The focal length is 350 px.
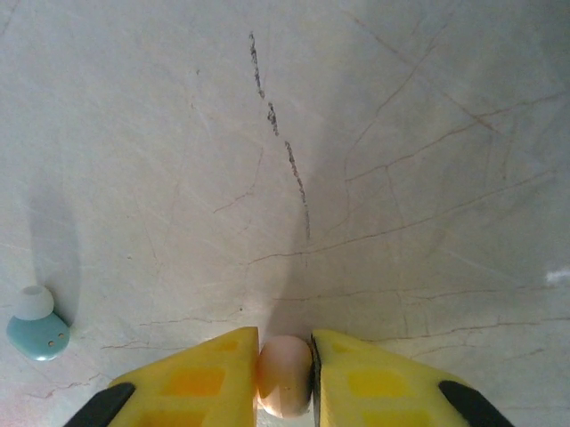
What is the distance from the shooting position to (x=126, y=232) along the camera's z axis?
0.338 feet

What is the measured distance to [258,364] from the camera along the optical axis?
84mm

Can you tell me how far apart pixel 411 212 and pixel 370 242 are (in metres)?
0.011

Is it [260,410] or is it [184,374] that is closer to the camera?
[184,374]

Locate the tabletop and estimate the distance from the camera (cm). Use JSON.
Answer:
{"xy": [356, 133], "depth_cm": 6.9}

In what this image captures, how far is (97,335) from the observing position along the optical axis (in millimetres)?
129

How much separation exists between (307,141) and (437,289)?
43 millimetres

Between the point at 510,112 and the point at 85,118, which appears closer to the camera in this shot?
the point at 510,112

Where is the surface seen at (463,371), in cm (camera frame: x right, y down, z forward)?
(4.3, 3.6, 8.1)

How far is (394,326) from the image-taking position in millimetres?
83

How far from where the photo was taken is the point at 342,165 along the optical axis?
0.073 meters

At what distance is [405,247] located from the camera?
0.075 m

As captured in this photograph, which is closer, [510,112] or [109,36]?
[510,112]

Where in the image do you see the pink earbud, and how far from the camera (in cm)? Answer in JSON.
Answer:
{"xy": [283, 378], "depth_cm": 8.0}

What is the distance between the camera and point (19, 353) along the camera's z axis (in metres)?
0.157

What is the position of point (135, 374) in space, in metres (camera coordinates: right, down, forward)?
(-0.028, 0.031, 0.066)

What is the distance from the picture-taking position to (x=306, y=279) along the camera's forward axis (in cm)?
8.7

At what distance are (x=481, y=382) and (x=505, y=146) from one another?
0.055 meters

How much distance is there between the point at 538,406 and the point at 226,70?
0.101 metres
